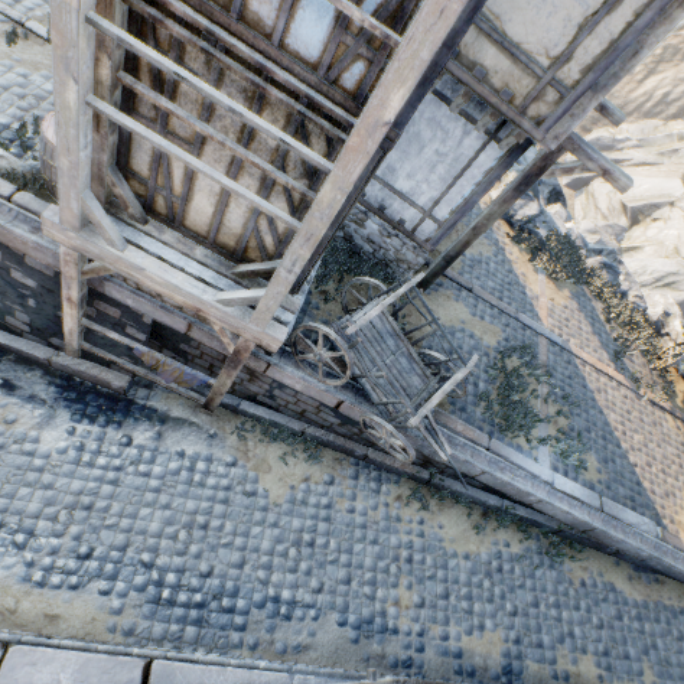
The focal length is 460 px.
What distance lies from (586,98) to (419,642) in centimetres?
912

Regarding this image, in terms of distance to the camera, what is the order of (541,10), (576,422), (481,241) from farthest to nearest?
(481,241)
(576,422)
(541,10)

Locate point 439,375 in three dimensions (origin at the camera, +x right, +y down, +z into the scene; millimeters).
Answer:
(1714, 627, 8171)

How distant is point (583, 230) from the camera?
34.9m

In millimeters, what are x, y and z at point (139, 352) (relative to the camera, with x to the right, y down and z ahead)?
(-3619, 218, 8169)

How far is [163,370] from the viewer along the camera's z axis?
830 cm

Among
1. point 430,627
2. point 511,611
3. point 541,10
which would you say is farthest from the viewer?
point 511,611

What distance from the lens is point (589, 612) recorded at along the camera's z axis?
935 centimetres

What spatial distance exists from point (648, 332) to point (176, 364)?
1340 cm

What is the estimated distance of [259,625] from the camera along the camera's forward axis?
7.54 m

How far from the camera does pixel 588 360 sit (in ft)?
39.9

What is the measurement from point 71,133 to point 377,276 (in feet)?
20.2

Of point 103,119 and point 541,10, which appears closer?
point 103,119

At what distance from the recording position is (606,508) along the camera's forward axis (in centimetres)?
957

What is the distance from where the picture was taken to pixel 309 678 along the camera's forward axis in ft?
18.2

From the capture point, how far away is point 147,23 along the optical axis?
494 cm

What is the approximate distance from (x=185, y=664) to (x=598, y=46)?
29.5 feet

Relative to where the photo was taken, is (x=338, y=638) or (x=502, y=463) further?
(x=502, y=463)

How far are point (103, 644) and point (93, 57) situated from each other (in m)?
6.14

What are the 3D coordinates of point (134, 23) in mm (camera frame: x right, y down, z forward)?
(-2159, -3287, 4970)

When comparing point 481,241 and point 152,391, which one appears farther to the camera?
point 481,241

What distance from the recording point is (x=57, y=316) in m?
8.26

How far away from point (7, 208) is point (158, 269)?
106 inches
